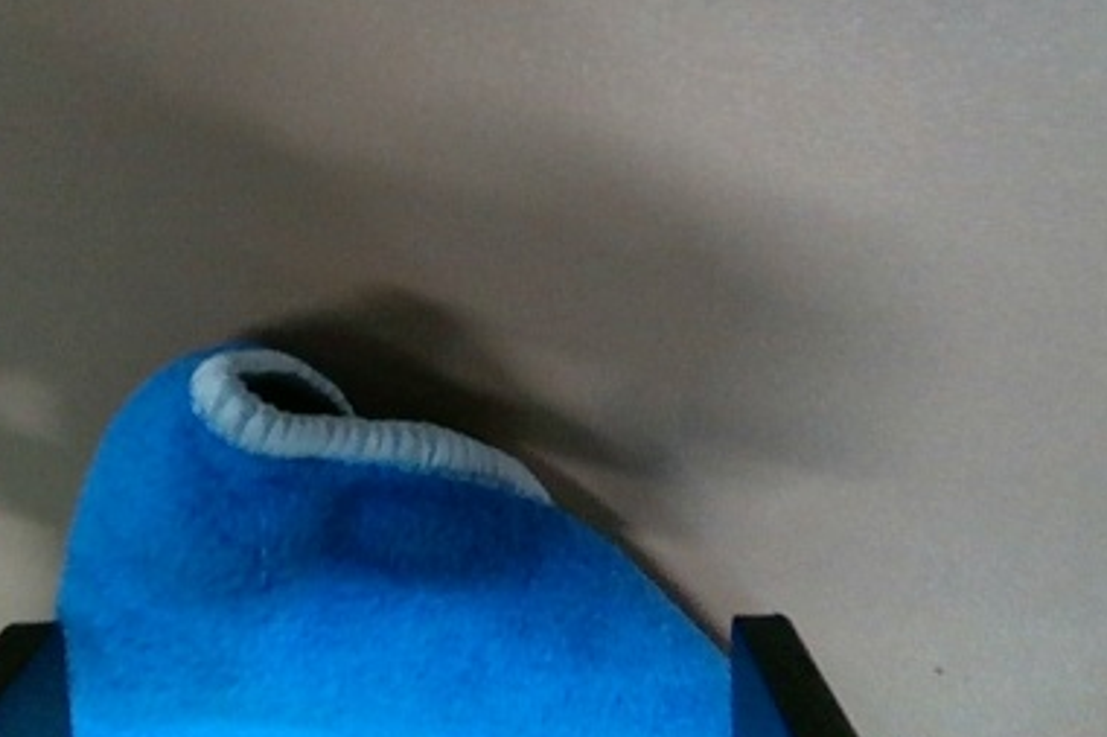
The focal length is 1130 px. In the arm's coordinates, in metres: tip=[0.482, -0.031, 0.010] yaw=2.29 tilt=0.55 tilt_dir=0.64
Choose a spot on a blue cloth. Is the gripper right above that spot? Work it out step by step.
Blue cloth: pixel (371, 686)
Going straight down, the gripper lands at: (404, 633)
Error right in the image ≈ -0.002 m
Error up in the image ≈ 0.014 m (measured parallel to the ground, though from here the point appears below the landing spot)
Image right, in the arm's axes = (cos(yaw), sin(yaw)) = (cos(2.29), sin(2.29)) = (-0.659, 0.752)
Image up, in the arm's axes = (-sin(yaw), cos(yaw)) = (-0.752, -0.659)
Move = error right × image right + error up × image up = -0.002 × (-0.659, 0.752) + 0.014 × (-0.752, -0.659) = (-0.009, -0.011) m
Target = tip + move = (0.482, -0.031) + (-0.009, -0.011) = (0.473, -0.042) m
Length of the move = √((-0.009)² + (-0.011)²) = 0.014 m
Lined up (within 0.02 m)? 0.014 < 0.02, so yes
